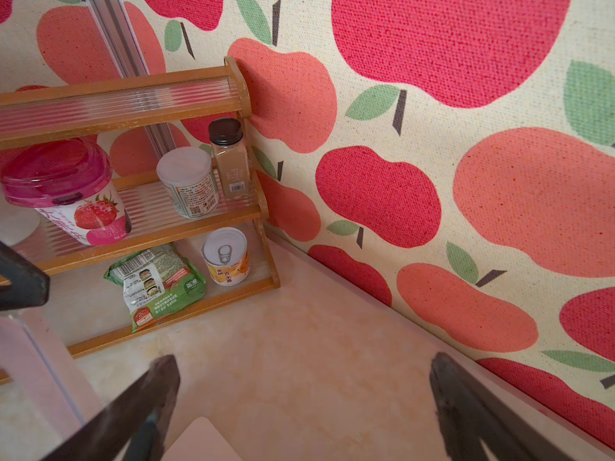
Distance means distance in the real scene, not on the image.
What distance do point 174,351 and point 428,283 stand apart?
417 mm

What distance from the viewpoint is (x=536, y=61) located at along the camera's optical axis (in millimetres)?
213

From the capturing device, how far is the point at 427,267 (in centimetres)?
40.5

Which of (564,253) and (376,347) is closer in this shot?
(564,253)

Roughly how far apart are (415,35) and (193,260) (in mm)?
463

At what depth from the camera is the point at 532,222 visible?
290 mm

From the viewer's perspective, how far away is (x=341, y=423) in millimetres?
373

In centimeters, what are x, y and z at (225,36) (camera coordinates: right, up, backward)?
(-11.6, 25.4, -35.5)

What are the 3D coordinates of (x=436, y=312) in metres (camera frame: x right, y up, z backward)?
(0.217, -0.129, -0.450)

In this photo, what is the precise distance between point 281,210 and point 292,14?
0.997 ft

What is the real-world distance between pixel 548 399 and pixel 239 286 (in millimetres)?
522

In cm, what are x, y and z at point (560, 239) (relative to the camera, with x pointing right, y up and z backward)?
(26.8, -0.8, -28.4)

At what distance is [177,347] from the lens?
419 millimetres

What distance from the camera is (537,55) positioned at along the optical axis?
21.1 cm

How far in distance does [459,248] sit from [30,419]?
2.045 ft

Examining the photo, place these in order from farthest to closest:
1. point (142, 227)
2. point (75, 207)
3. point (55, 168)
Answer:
point (142, 227) → point (75, 207) → point (55, 168)

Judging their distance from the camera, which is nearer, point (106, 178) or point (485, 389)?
point (485, 389)

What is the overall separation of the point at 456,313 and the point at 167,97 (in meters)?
0.508

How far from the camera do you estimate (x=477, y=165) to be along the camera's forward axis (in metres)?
0.284

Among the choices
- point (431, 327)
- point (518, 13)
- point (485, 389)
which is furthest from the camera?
point (431, 327)

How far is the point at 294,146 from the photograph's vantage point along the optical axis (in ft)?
1.330

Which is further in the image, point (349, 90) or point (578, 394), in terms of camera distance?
point (578, 394)

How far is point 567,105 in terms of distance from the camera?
220mm
